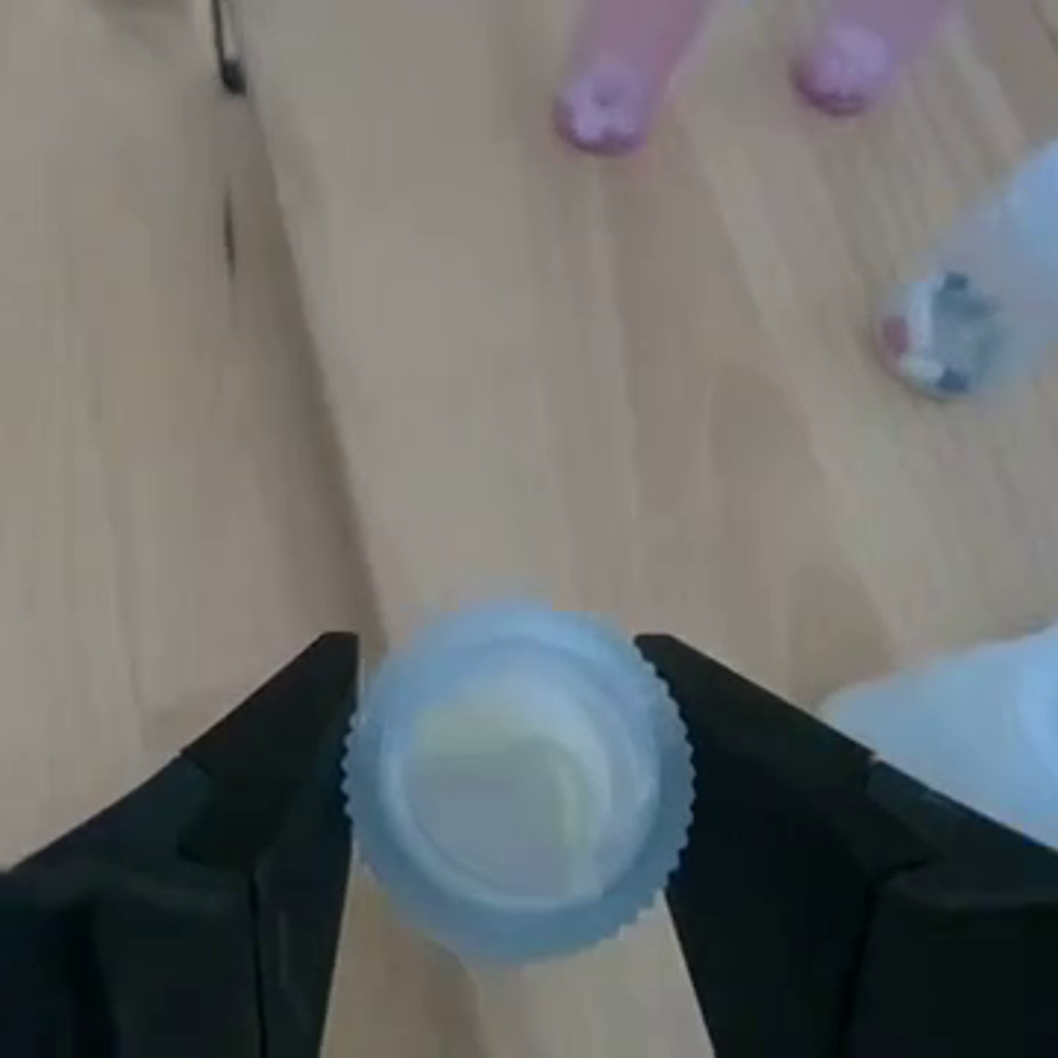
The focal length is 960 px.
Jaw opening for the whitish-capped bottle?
0.031 meters
